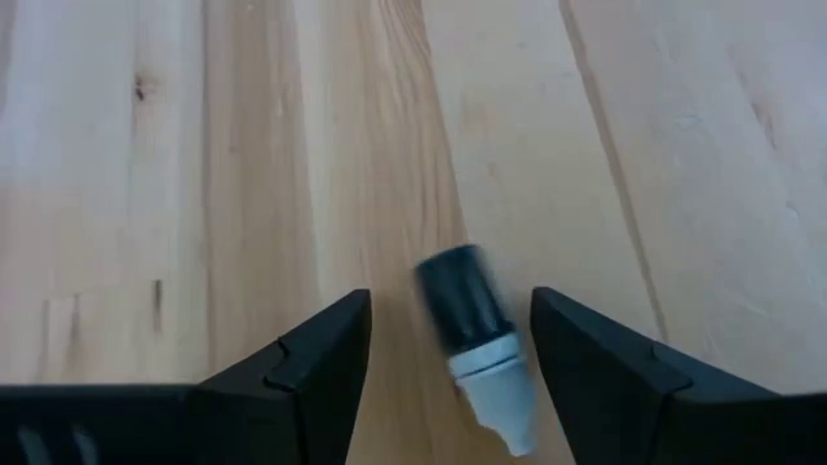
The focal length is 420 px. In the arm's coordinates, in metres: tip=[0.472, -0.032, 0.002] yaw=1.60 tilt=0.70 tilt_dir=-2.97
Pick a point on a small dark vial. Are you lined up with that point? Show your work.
Small dark vial: at (472, 324)
Going straight down, the gripper lands at: (454, 310)
Gap right in the picture ≈ 0.004 m
Gap up in the picture ≈ -0.005 m
Picture right, in the arm's axes = (cos(yaw), sin(yaw)) = (cos(1.60), sin(1.60)) = (-0.029, 1.000)
Picture up, in the arm's axes = (-sin(yaw), cos(yaw)) = (-1.000, -0.029)
Move = gap right × picture right + gap up × picture up = 0.004 × (-0.029, 1.000) + (-0.005) × (-1.000, -0.029) = (0.005, 0.004) m
New position = tip + move = (0.472, -0.032) + (0.005, 0.004) = (0.477, -0.028) m
Length of the move = √(0.005² + 0.004²) = 0.006 m
Lined up (within 0.02 m)? 0.006 < 0.02, so yes
